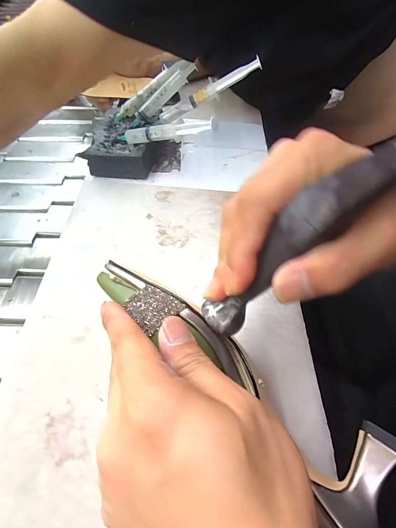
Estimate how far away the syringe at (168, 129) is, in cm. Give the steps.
Endpoints: (119, 140), (217, 121)
Physical size ≈ 11.8 cm
Size in the image = √((217 - 119)² + (140 - 121)²) = 100 px
Focal length ≈ 290 px
Distance from the camera = focal length · physical size / size in the image = 290 · 11.8 / 100 = 34.2 cm
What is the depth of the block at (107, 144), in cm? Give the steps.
Endpoints: (92, 134), (151, 170)
Physical size ≈ 9.6 cm
Size in the image = √((151 - 92)² + (170 - 134)²) = 69 px
Distance from the camera = focal length · physical size / size in the image = 290 · 9.6 / 69 = 40.3 cm
